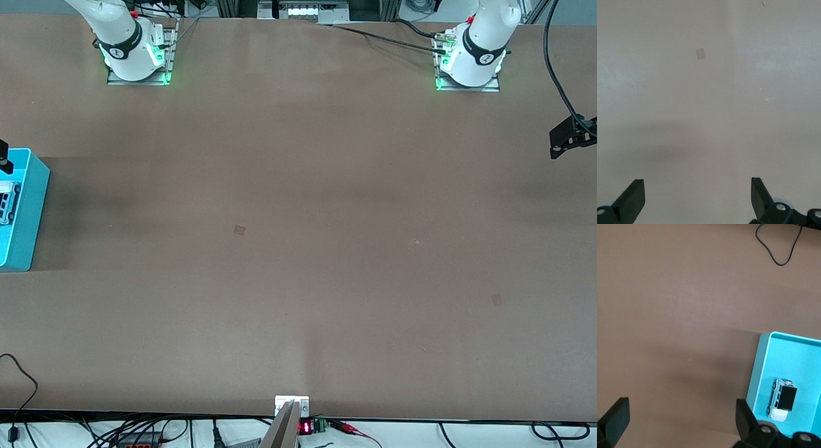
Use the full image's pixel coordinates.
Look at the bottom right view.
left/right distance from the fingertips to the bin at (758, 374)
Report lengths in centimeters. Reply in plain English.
Relative to the jaws, the side-to-side position of the bin at (758, 374) is 18.2 centimeters to the right.
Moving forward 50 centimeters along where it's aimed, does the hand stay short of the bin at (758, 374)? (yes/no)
No.
